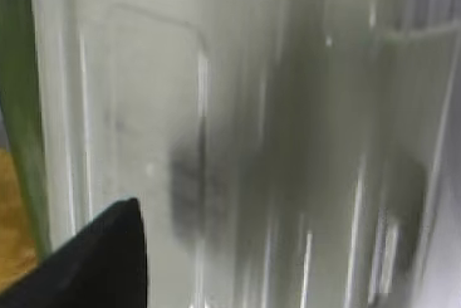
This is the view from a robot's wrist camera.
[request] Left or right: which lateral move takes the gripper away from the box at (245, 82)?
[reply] right
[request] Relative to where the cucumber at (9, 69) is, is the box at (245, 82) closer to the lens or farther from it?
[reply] closer
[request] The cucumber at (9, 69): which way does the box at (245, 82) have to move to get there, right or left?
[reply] left
